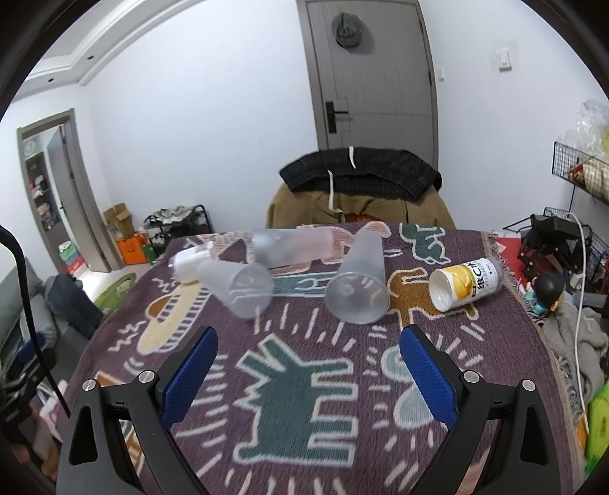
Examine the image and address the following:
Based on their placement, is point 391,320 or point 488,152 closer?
point 391,320

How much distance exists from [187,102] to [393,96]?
156.2 cm

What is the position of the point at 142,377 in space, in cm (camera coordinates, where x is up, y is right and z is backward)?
(-4.2, -6.0, -6.2)

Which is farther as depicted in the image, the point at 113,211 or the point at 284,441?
the point at 113,211

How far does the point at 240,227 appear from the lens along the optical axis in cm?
199.3

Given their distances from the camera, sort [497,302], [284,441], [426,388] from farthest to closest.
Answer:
[497,302] > [284,441] > [426,388]

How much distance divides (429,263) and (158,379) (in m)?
0.455

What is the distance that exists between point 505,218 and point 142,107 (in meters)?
2.713

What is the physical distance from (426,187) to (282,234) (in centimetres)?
40.1

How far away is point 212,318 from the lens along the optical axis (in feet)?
1.204

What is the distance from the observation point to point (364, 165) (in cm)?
64.3

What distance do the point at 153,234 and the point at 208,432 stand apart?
2224mm

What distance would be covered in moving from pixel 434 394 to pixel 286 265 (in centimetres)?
40.9

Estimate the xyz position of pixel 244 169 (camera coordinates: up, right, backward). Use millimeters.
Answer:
(724, -499, -1691)

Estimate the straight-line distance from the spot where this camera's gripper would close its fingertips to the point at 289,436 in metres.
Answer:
0.168

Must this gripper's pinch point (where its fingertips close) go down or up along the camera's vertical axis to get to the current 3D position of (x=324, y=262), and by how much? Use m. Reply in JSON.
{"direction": "up", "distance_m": 0.035}

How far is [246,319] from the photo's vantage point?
0.360 m

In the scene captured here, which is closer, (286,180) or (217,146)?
(286,180)

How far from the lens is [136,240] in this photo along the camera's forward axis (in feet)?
6.595

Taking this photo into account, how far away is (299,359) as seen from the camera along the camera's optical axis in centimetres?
28.7

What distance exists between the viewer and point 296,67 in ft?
3.943

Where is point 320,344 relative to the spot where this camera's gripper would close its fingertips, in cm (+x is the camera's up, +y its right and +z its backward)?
(-7.4, 1.6, -17.3)

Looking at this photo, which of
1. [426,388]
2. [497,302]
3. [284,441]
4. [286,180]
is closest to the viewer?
[426,388]

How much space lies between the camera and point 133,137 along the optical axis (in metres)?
1.518

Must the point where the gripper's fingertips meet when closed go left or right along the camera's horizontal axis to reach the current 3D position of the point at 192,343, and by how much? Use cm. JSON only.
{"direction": "left", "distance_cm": 5.1}

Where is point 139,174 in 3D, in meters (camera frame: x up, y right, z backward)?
(0.856, -1.661, -1.746)

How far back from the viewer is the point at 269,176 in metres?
1.710
